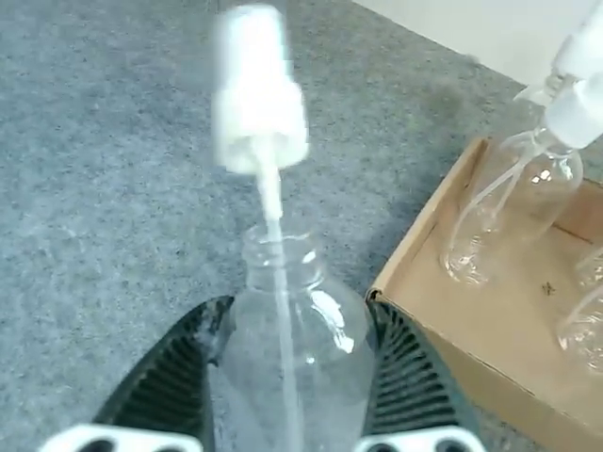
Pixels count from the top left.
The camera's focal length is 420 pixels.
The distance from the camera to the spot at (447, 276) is 0.26m.
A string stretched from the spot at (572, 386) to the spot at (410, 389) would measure 0.18m.
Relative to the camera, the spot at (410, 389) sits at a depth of 0.09m.
